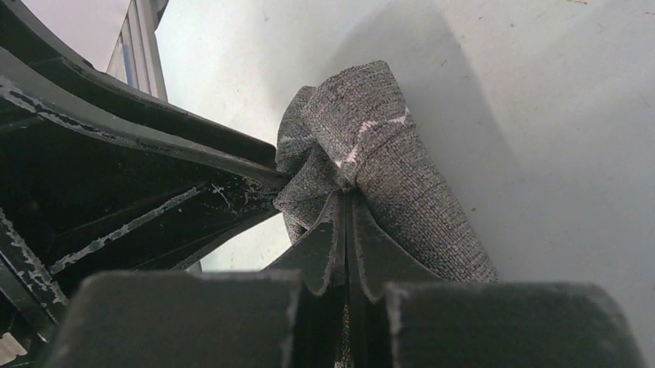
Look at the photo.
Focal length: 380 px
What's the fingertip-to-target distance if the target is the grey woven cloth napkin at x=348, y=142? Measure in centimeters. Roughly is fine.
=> Around 4 centimeters
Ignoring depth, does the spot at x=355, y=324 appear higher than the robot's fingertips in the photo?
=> No
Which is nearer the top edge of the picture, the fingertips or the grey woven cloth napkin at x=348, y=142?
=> The grey woven cloth napkin at x=348, y=142
